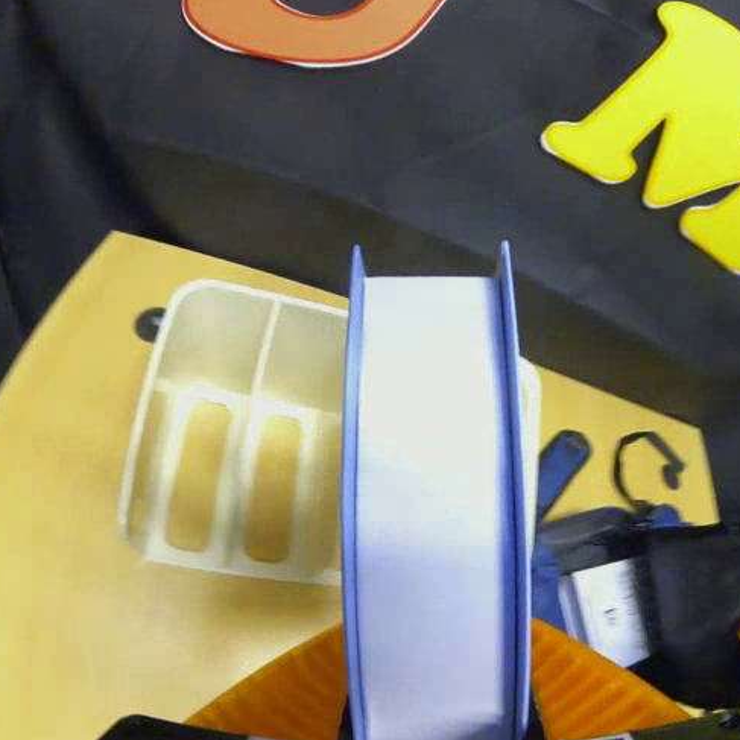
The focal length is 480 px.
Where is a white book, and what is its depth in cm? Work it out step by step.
Pixel: (435, 470)
Opposite edges: (344, 561), (528, 556)
Span in pixels = √((528 − 344)² + (561 − 556)²) = 184 px
Physical span ≈ 4.4 cm
Depth = focal length × physical span / span in pixels = 480 × 4.4 / 184 = 11.5 cm
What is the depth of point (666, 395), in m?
0.755
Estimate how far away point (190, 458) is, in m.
0.420
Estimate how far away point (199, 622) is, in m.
0.354
